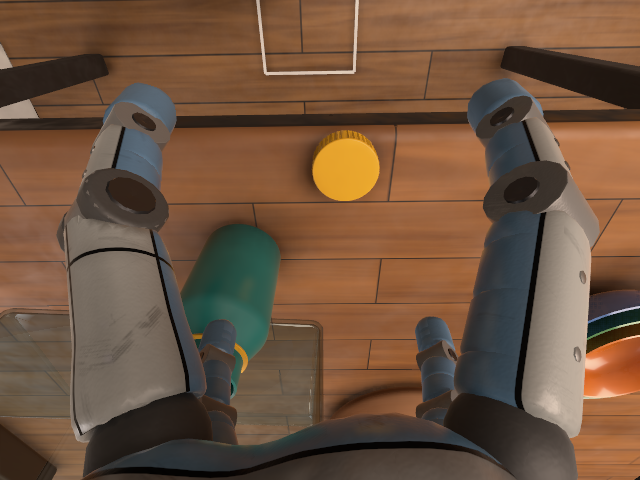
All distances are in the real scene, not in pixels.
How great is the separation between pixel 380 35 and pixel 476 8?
0.840 feet

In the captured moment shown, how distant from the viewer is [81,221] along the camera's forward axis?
54 millimetres

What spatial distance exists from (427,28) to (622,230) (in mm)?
828

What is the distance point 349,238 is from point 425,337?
14.7 cm

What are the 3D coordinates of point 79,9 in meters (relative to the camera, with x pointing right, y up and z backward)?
(-0.645, 0.619, -0.852)

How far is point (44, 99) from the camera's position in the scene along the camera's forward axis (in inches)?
38.79

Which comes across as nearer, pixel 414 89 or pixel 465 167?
pixel 465 167

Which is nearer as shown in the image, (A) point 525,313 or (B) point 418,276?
(A) point 525,313

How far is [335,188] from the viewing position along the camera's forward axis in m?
0.233

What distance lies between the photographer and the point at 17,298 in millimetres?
328

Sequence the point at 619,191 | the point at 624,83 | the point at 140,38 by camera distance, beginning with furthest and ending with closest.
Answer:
the point at 140,38 > the point at 624,83 > the point at 619,191

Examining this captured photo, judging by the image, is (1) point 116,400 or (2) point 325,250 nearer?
(1) point 116,400

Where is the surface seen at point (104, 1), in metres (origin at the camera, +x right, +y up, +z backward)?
(-0.571, 0.632, -0.841)

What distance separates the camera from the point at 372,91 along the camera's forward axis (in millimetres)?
966

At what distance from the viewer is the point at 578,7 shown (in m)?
0.843

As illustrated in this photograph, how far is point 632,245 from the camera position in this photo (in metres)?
0.284

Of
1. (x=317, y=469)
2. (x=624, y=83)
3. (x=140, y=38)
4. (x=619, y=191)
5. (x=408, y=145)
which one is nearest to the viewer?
(x=317, y=469)

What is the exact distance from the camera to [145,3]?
2.767 feet

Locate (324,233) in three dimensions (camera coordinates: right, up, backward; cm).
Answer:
(0.4, 0.6, -27.8)

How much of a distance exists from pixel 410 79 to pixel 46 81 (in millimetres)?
928

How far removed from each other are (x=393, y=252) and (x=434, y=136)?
0.107 meters

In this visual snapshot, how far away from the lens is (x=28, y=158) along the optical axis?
9.43 inches

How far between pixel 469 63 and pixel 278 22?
1.823 ft
